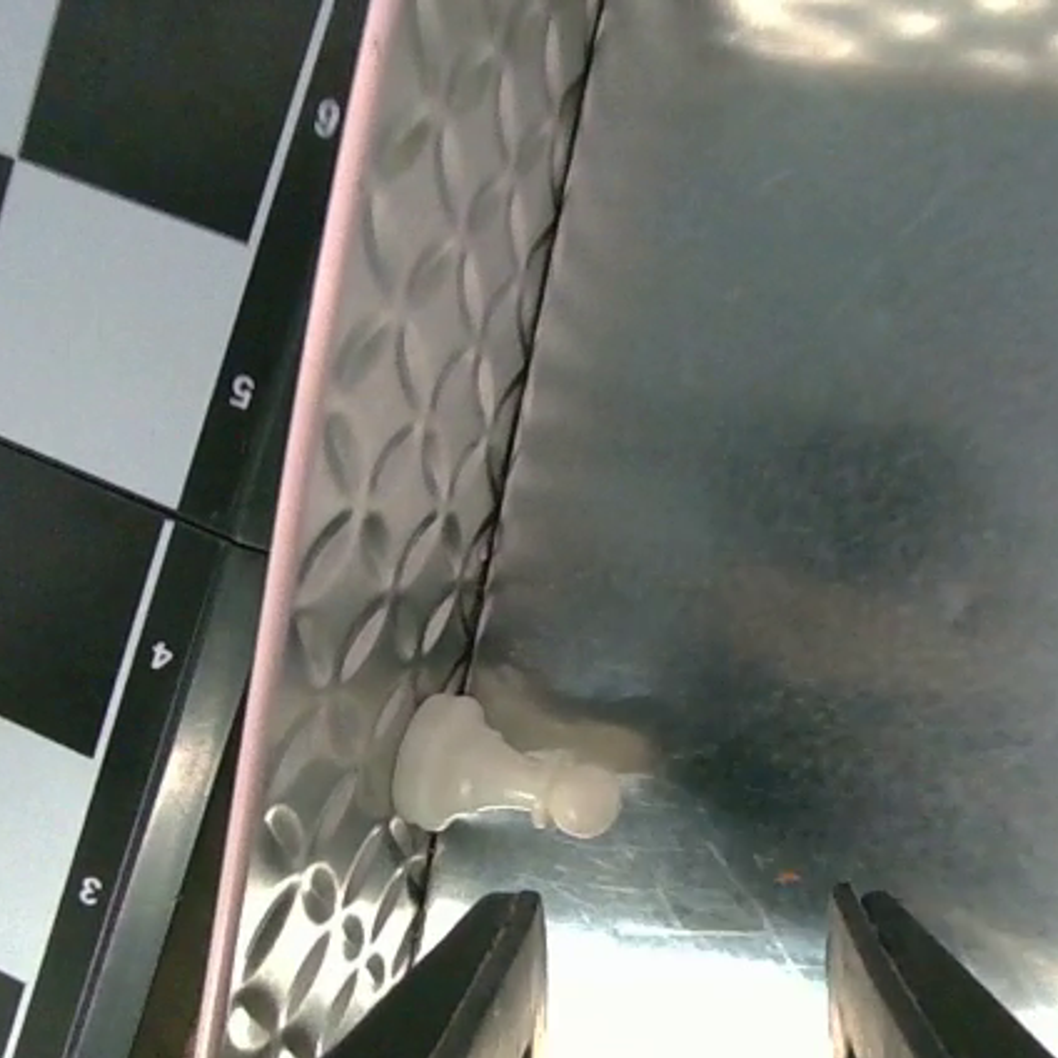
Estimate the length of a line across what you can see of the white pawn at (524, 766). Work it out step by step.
True size ~ 2.6 cm
Edges: (399, 760), (611, 771)
Size in pixels = sqrt((611 - 399)**2 + (771 - 760)**2) = 212 px
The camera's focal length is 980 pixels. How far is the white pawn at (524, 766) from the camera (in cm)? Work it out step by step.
Distance = focal length * true size / size in pixels = 980 * 2.6 / 212 = 12.0 cm
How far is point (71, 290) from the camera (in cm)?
11.3
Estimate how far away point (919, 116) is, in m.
0.108
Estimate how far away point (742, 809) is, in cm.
11.7
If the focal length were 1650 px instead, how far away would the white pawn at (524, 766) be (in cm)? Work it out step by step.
Distance = focal length * true size / size in pixels = 1650 * 2.6 / 212 = 20.2 cm
